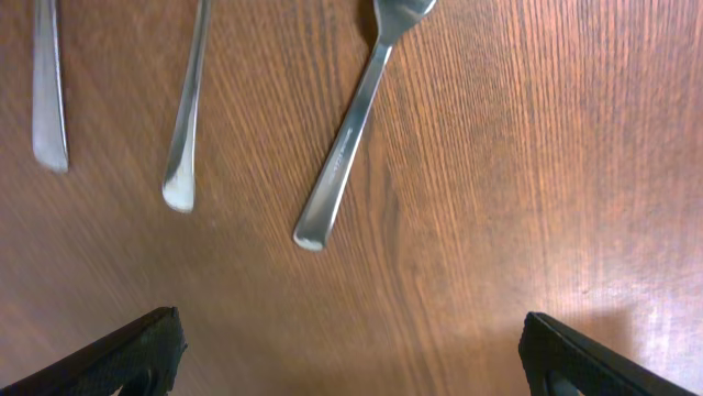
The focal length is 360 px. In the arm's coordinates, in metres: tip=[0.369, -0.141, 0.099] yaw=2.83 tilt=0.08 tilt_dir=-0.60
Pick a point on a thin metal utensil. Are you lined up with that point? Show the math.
Thin metal utensil: pixel (49, 149)
Where the gripper would land: (364, 183)
Offset right in the picture: about -0.174 m
Offset up in the picture: about 0.016 m
Picture right, in the arm's axes = (cos(yaw), sin(yaw)) = (cos(2.83), sin(2.83)) = (-0.952, 0.307)
Picture up, in the arm's axes = (-sin(yaw), cos(yaw)) = (-0.307, -0.952)
Move = offset right * picture right + offset up * picture up = -0.174 * (-0.952, 0.307) + 0.016 * (-0.307, -0.952) = (0.161, -0.069) m
Goal = tip + move = (0.369, -0.141) + (0.161, -0.069) = (0.530, -0.210) m
Length of the move = sqrt(0.161^2 + (-0.069)^2) = 0.175 m
Lined up (within 0.02 m)? 0.175 >= 0.02, so no
